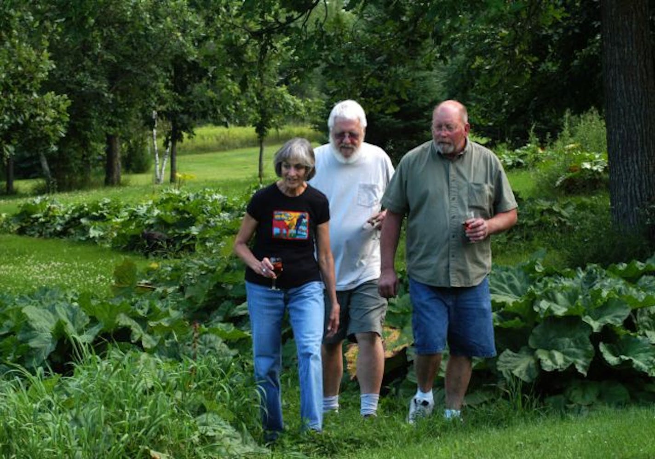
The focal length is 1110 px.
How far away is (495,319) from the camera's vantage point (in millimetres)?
7781

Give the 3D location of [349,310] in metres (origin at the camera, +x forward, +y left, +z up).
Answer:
(7.17, -0.14, -0.53)

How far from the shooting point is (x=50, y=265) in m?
17.2

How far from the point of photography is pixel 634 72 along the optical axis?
12.5 meters

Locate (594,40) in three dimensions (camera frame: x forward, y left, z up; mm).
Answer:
(17375, -4191, 2965)

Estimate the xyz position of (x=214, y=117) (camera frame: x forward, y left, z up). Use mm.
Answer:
(45406, 4640, 4593)

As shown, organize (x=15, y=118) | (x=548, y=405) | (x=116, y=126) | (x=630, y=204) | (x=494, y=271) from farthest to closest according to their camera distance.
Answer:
(x=116, y=126), (x=15, y=118), (x=630, y=204), (x=494, y=271), (x=548, y=405)

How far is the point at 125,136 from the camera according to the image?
1965 inches

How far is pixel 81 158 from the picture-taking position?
48.5 metres

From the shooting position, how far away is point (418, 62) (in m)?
16.1

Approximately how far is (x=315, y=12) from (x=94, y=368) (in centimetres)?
1282

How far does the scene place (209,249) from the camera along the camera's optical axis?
1466cm

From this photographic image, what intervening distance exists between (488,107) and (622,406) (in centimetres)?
1363

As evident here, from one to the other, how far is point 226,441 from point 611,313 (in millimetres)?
2944

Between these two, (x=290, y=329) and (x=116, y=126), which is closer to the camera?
(x=290, y=329)

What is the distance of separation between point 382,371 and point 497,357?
91cm

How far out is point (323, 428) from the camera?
6695 millimetres

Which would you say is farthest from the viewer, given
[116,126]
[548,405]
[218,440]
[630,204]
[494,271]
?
[116,126]

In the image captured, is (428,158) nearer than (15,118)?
Yes

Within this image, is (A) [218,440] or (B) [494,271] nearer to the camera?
(A) [218,440]

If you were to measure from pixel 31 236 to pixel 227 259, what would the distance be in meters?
12.1

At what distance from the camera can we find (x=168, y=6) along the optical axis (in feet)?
127

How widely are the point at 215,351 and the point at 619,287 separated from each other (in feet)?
9.81
